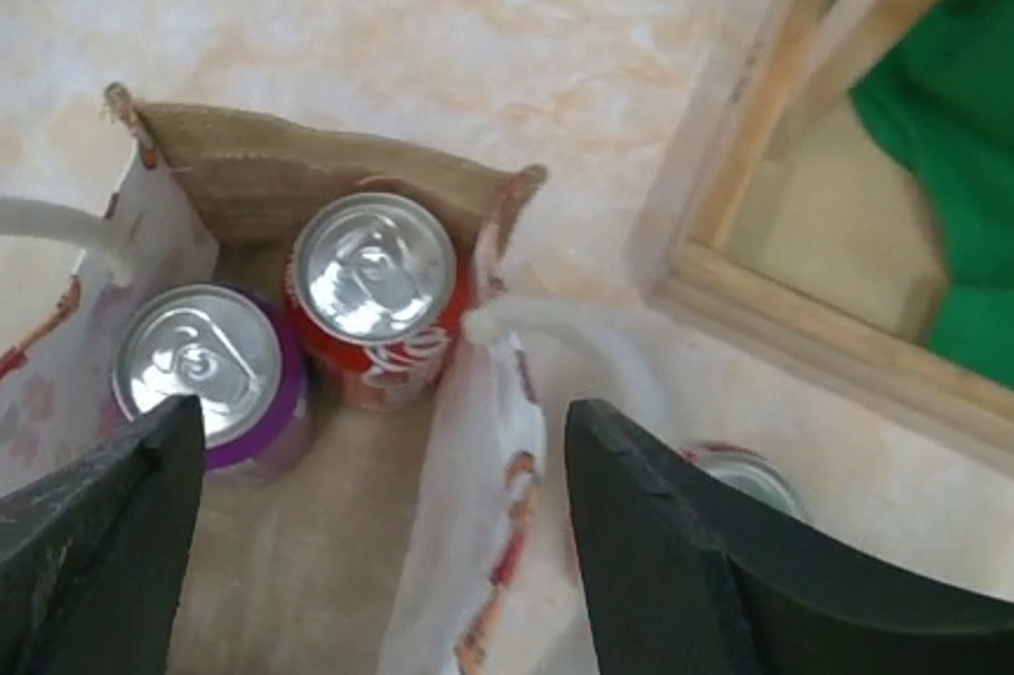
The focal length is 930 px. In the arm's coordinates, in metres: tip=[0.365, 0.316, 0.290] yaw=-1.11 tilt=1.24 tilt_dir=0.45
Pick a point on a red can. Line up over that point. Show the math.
Red can: pixel (375, 288)
Going straight down, the gripper lands at: (370, 550)
Offset right in the image ~ -0.001 m
Offset up in the image ~ 0.074 m
Image right, in the arm's axes = (cos(yaw), sin(yaw)) = (cos(-1.11), sin(-1.11)) = (0.445, -0.896)
Image up, in the arm's axes = (-sin(yaw), cos(yaw)) = (0.896, 0.445)
Move = offset right * image right + offset up * image up = -0.001 * (0.445, -0.896) + 0.074 * (0.896, 0.445) = (0.066, 0.034) m
New position = tip + move = (0.365, 0.316) + (0.066, 0.034) = (0.431, 0.350) m
Length of the move = sqrt(0.066**2 + 0.034**2) = 0.074 m
Already lined up (within 0.02 m)? 0.074 >= 0.02, so no
